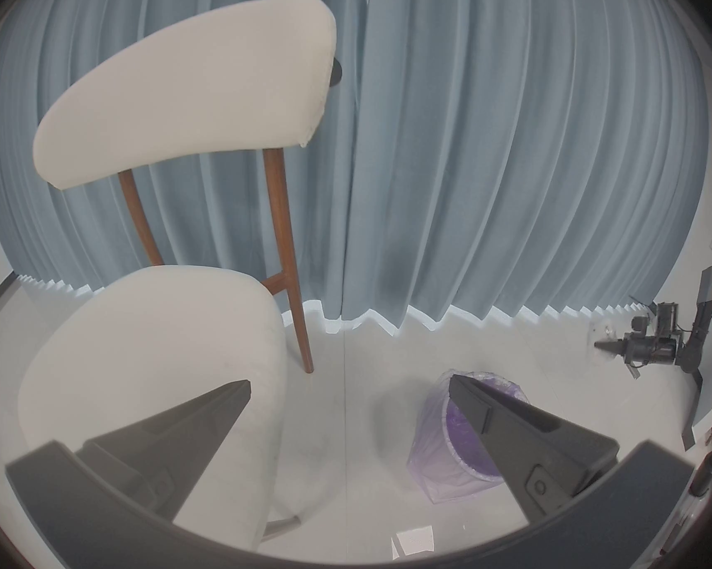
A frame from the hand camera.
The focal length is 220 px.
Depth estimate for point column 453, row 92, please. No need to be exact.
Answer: Estimated at 349 mm.
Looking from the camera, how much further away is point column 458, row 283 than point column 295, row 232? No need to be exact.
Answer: 116 mm.
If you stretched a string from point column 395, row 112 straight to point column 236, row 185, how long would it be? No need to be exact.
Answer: Around 449 mm, point to point.
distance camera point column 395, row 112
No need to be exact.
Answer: About 432 mm.
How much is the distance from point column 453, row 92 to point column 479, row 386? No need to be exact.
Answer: I'd say 564 mm.
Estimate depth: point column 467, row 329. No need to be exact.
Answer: It's 845 mm away.
